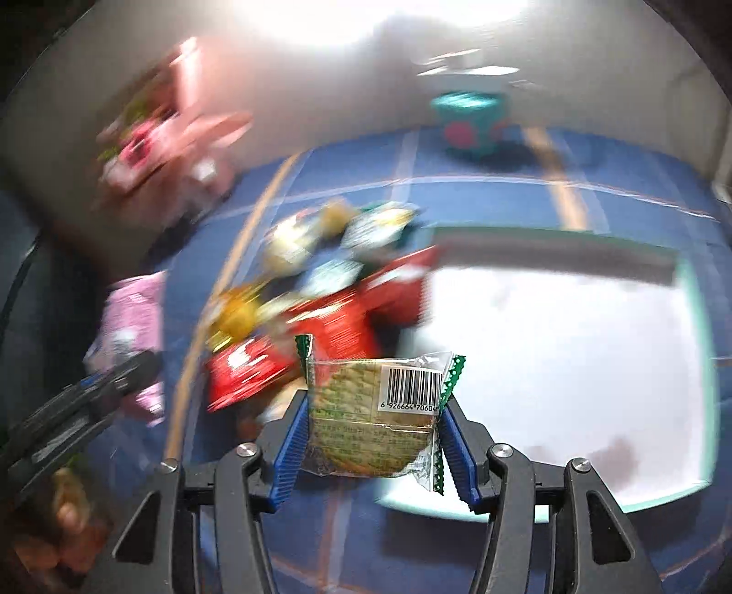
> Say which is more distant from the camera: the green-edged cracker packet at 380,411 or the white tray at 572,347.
The white tray.
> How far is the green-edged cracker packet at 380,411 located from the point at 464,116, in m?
~0.348 meters.
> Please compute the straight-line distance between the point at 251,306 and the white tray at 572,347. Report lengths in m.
~0.284 meters.
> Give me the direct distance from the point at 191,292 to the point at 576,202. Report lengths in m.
~0.544 meters.
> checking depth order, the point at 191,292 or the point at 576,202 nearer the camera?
The point at 576,202.
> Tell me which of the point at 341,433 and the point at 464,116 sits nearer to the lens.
The point at 341,433.
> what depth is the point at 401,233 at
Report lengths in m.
~0.265 meters.
